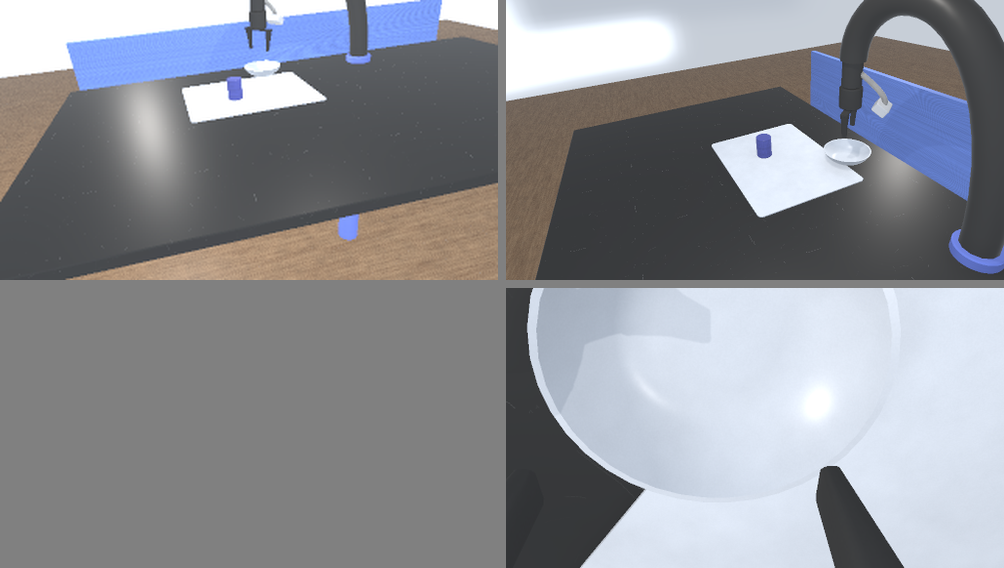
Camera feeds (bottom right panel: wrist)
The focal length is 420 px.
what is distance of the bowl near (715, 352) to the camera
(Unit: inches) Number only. 6.9
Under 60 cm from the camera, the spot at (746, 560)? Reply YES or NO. YES
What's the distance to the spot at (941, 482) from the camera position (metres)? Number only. 0.233
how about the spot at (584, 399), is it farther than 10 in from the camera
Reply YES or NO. NO
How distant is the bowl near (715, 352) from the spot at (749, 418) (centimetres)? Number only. 3.6
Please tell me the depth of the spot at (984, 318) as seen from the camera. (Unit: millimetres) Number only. 179
